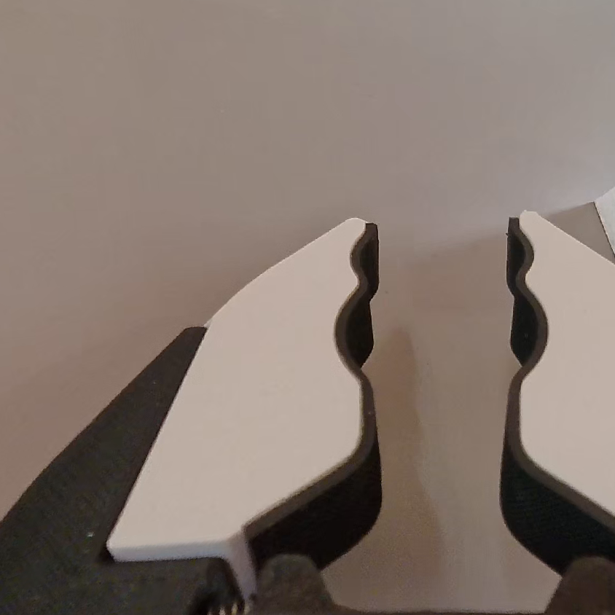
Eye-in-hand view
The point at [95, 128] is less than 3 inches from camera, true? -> No
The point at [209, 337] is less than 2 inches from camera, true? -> No
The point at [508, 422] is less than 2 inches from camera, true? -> No
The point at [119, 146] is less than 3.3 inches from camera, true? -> No
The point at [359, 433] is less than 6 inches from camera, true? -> Yes
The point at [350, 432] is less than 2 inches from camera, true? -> No
